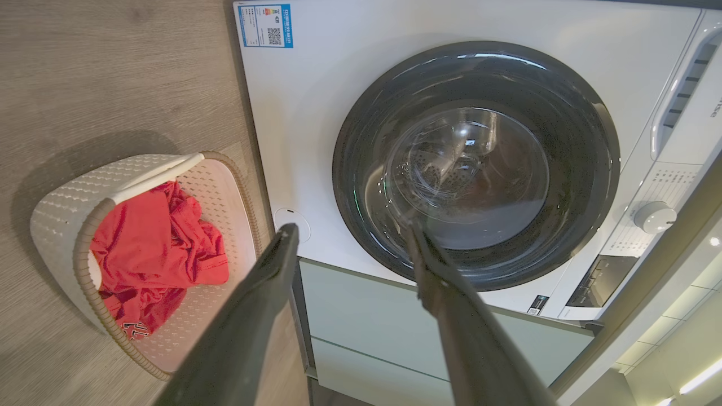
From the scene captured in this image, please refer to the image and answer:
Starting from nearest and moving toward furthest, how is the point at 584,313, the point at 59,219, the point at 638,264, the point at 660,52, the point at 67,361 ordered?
the point at 59,219
the point at 660,52
the point at 67,361
the point at 638,264
the point at 584,313

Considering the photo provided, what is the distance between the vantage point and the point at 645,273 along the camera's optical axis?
54.8cm

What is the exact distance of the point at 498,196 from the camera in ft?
1.739

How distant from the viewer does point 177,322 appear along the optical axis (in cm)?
44.4

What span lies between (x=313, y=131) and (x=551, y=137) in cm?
42.6

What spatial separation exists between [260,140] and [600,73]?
24.73 inches

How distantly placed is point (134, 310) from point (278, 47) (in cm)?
49.4

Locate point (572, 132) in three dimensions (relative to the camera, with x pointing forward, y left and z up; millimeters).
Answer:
(406, -319, 95)

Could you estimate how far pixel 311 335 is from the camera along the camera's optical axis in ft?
3.554

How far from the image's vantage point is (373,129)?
502mm

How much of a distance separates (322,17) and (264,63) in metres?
0.156

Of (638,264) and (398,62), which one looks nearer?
(398,62)

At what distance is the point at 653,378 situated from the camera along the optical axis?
1.129 m

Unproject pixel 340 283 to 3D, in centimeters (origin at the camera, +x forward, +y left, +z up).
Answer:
(83.0, 5.7, -26.6)

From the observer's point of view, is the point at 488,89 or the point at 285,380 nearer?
the point at 488,89

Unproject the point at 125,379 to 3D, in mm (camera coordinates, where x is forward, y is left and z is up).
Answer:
(464, 416, -326)

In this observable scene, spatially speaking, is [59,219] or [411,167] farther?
[411,167]

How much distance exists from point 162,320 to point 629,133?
0.781 metres

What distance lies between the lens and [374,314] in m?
0.857

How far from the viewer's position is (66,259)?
0.254 m

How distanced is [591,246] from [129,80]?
0.838m

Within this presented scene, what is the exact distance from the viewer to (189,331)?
1.430 ft

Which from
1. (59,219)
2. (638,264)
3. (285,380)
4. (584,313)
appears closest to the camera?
(59,219)
